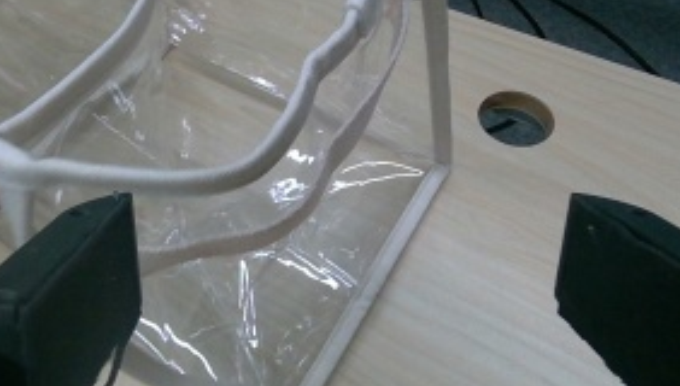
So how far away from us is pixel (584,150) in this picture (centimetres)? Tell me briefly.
Looking through the camera, pixel (584,150) is about 35.1cm away.
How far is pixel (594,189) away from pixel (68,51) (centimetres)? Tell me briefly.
The distance of pixel (594,189) from pixel (68,51) is about 40.5cm.
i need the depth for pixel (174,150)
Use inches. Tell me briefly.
In this image, the depth of pixel (174,150) is roughly 14.0in.
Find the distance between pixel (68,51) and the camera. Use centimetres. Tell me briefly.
Pixel (68,51) lies at roughly 41.4cm from the camera.
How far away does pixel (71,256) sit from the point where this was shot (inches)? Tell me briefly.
From the viewpoint of this photo, pixel (71,256) is 2.7in away.
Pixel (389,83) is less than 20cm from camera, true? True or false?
false
